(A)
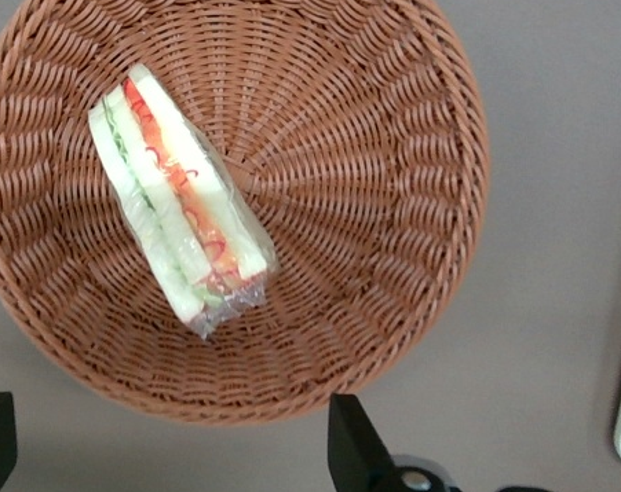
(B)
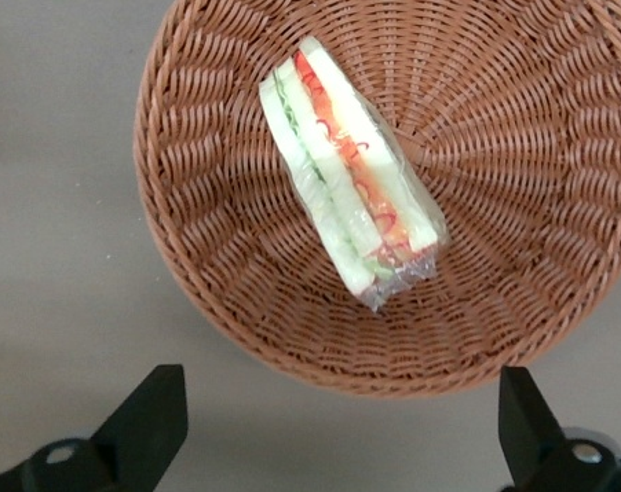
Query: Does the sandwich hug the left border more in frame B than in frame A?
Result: No
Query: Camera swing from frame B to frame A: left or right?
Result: Right
